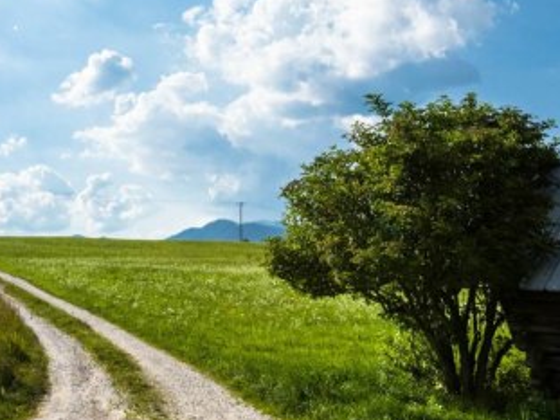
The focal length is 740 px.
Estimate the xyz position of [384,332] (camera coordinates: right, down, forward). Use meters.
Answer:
(3.08, 3.94, 25.34)

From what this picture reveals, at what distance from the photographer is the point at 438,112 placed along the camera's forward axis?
15116mm

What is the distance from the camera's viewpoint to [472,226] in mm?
14381

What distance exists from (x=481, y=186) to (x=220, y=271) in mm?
46064

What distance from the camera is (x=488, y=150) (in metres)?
14.4

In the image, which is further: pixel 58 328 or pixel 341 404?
pixel 58 328

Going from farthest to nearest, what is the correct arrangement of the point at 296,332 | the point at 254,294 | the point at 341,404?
the point at 254,294, the point at 296,332, the point at 341,404

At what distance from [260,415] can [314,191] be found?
14.7 feet

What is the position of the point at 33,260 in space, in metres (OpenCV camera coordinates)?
(-26.18, 5.43, 74.41)

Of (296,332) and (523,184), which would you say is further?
(296,332)

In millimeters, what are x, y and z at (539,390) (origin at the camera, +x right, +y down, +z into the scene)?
(4626, 3357, 15423)

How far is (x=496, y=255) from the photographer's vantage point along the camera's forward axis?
46.0 ft

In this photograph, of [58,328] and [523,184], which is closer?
[523,184]

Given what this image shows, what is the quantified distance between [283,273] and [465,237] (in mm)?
3701

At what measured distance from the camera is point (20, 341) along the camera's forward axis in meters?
19.5

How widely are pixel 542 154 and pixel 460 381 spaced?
477 cm

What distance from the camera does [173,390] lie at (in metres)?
15.7

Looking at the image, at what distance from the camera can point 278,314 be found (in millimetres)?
30062

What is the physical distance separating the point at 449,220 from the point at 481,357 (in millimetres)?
3147

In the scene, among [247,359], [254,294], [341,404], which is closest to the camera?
[341,404]

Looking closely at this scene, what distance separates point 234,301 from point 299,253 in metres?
20.0

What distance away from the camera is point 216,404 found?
47.9 ft

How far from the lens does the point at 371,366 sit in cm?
1812
